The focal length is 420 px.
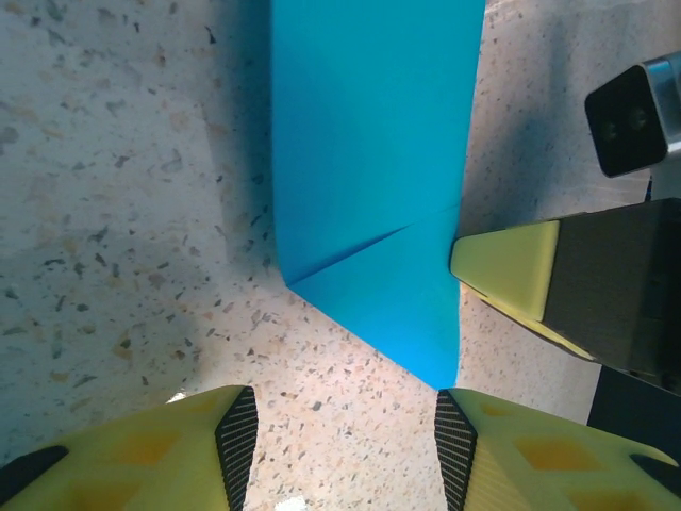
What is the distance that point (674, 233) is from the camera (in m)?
0.141

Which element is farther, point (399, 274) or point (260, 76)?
point (399, 274)

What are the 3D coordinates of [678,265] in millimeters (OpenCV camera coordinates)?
(116, 4, 140)

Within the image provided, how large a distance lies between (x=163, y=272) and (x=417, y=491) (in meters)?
0.177

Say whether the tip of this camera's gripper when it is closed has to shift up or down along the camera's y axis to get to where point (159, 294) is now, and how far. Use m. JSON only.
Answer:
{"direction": "up", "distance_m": 0.026}

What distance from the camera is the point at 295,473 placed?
0.132 m

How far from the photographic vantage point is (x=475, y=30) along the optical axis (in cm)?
15.2

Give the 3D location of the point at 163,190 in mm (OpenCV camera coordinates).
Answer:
(-36, -13, 85)

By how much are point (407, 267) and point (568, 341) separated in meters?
0.061

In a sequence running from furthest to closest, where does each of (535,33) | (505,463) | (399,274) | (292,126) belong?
(535,33) → (399,274) → (292,126) → (505,463)

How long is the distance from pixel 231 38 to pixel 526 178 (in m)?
0.184

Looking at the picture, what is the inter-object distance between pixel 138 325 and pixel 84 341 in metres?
0.010

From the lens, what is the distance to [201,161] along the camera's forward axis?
0.090 meters

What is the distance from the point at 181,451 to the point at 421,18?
0.136m

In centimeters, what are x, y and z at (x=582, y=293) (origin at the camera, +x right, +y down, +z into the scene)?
(8.2, 1.3, 14.0)

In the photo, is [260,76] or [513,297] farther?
[513,297]

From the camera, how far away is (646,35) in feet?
1.182

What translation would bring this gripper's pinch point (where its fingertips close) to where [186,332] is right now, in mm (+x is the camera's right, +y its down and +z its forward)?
(-37, -16, 2)

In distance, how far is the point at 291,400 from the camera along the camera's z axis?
0.408 ft

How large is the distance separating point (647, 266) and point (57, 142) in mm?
167

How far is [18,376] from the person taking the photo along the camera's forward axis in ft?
0.238

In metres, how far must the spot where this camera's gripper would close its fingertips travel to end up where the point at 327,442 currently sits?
0.057

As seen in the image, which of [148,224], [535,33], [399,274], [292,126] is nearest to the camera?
[148,224]

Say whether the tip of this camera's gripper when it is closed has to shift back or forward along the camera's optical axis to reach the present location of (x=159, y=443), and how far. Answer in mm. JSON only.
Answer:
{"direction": "back", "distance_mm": 27}

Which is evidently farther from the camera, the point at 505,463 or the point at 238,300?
the point at 238,300

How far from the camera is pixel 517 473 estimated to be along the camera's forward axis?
0.058 metres

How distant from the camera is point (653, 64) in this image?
0.525 feet
